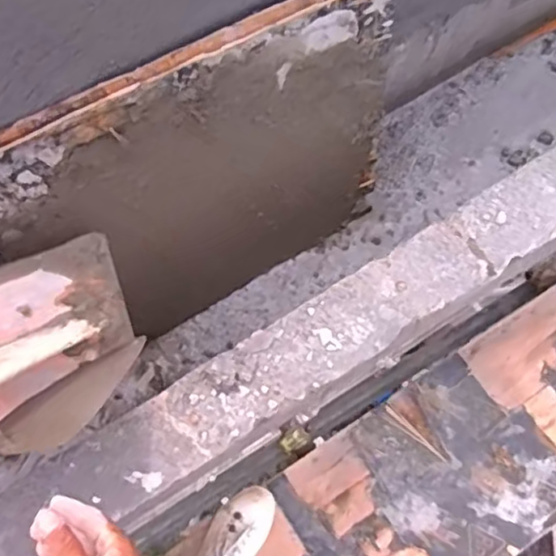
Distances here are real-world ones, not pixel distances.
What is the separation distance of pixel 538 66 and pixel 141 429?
0.895 metres

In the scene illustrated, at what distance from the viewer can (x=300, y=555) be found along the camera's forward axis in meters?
1.300

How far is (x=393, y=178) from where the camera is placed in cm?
106.9

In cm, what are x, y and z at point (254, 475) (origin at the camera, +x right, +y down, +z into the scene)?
(-5.1, 43.7, 142.3)

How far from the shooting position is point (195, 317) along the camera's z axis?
1.018 meters

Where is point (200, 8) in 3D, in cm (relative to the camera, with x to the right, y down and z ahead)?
(-7.1, -24.8, 59.0)

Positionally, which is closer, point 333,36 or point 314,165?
point 333,36

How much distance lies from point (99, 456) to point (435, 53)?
29.40 inches

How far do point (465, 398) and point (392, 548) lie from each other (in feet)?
1.115

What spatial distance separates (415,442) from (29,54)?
3.583 feet

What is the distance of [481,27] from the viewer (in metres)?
1.002

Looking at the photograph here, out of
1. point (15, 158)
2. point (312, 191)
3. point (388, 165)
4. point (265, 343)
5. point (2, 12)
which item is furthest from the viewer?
point (388, 165)

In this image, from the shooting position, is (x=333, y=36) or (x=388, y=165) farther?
(x=388, y=165)

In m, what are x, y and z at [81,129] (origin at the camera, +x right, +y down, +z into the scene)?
(-0.183, -0.139, 0.601)

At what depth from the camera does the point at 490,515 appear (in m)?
1.289

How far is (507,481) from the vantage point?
4.286ft

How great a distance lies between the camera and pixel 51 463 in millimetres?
700

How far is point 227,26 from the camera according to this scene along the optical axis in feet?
2.028

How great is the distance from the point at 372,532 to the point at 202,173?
34.90 inches

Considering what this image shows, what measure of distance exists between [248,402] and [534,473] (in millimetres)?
847

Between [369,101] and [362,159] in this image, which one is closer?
[369,101]

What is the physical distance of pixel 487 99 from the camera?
3.598ft

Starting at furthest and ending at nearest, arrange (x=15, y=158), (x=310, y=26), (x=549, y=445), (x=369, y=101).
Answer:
(x=549, y=445) → (x=369, y=101) → (x=310, y=26) → (x=15, y=158)
